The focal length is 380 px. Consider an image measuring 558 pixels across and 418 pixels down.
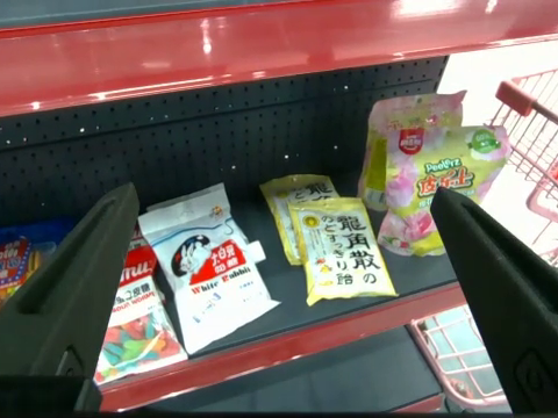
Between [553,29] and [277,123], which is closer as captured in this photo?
[553,29]

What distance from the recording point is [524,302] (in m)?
0.087

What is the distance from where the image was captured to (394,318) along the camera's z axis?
0.575 metres

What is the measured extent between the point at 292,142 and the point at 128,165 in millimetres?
279

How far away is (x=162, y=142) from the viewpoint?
587mm

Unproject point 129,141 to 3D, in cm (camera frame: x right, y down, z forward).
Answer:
(-22.7, -10.3, 56.6)

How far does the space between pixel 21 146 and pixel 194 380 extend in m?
0.403

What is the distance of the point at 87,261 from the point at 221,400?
0.835 metres

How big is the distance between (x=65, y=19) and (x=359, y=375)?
888 mm

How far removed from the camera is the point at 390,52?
0.237 meters

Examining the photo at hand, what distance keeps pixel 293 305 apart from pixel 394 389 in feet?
1.576

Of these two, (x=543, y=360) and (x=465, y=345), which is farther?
(x=465, y=345)

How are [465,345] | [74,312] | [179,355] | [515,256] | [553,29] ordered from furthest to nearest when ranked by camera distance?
[465,345] → [179,355] → [553,29] → [515,256] → [74,312]

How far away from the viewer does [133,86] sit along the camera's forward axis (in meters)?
0.199

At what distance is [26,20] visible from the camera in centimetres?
18.3

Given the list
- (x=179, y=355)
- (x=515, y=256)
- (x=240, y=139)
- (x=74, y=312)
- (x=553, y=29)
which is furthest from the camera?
(x=240, y=139)

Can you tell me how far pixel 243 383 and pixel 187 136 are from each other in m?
0.565

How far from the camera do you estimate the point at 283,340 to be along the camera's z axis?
51.9 cm

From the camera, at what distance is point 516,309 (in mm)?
90

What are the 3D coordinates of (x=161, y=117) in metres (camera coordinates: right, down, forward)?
(-0.177, -0.137, 0.562)

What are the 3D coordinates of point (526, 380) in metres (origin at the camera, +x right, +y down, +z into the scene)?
(0.055, 0.038, 0.086)

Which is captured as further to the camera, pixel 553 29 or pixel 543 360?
pixel 553 29

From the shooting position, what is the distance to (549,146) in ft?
1.832
